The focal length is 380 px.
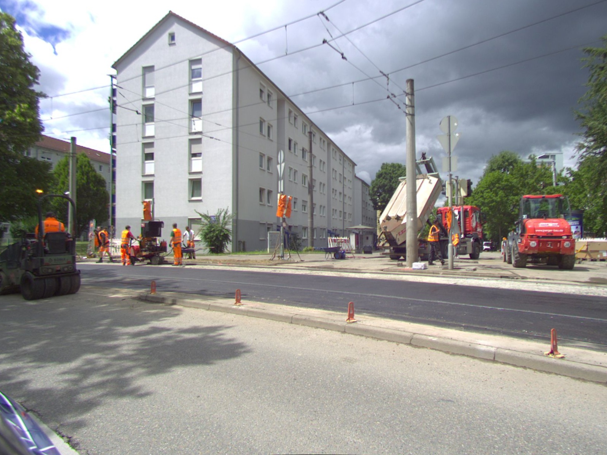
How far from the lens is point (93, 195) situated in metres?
56.3

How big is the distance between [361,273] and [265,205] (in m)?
19.2

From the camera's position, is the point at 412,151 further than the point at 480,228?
No

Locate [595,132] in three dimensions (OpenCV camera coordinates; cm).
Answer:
(2290, -724, 2893)

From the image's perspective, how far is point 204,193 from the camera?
26610 mm

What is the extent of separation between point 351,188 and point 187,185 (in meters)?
41.8

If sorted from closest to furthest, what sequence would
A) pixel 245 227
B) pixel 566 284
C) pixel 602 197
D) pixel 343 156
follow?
pixel 566 284, pixel 245 227, pixel 602 197, pixel 343 156

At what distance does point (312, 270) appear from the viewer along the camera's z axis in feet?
46.0

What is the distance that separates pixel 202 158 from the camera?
87.7 ft

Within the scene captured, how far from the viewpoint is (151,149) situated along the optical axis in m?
28.3

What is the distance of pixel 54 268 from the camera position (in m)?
8.94

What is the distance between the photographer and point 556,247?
40.8ft

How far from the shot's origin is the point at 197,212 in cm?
2674

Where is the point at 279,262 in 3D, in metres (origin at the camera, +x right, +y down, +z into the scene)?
(-1.05, 1.52, 16.70)

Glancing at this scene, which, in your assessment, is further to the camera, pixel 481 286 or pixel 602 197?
pixel 602 197

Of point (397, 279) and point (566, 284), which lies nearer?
point (566, 284)

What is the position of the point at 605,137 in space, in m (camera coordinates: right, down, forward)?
(23.08, -6.71, 28.07)

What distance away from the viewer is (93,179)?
5697 cm

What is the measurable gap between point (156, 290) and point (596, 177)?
35948 millimetres

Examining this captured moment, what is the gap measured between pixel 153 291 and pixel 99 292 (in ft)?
4.32

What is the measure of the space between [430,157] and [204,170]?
15.3m

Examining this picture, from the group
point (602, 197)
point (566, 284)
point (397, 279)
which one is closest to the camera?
point (566, 284)

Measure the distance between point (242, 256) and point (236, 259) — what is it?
6.49ft
